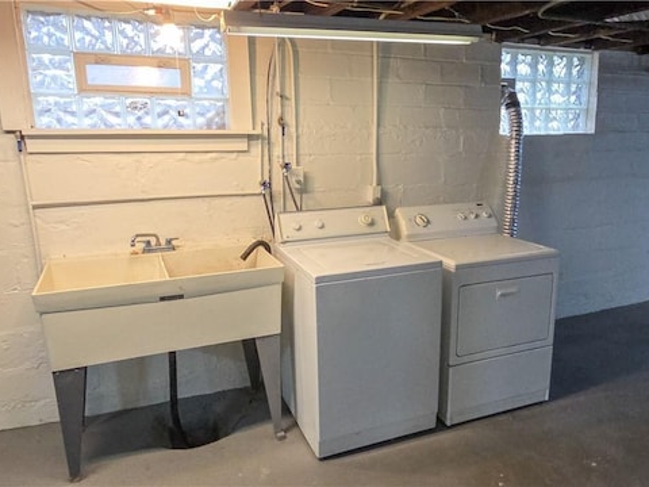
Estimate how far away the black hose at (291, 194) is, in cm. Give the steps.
Opposite edges: (284, 172), (298, 211)
Physical span ≈ 21.6 cm
Apparent span = √((298 - 284)² + (211 - 172)²) = 41 px
Focal length ≈ 520 px
Distance from the camera = focal length × physical span / apparent span = 520 × 21.6 / 41 = 274.0 cm
